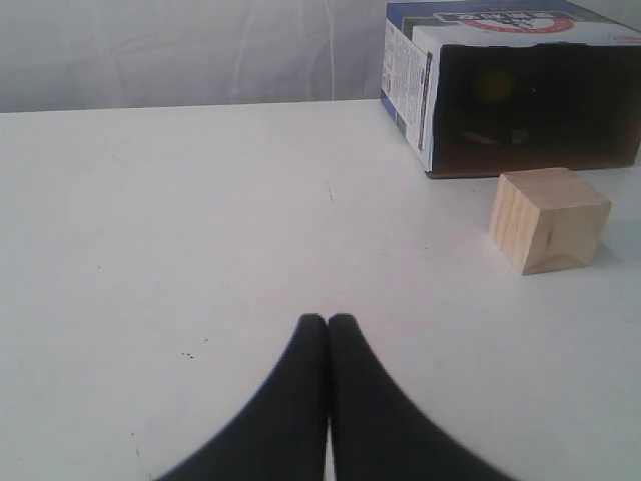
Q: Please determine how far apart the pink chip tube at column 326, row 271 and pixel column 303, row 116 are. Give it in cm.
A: can't see any pink chip tube
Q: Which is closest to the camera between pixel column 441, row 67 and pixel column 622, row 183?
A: pixel column 441, row 67
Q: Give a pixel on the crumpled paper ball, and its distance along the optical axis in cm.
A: no crumpled paper ball in this image
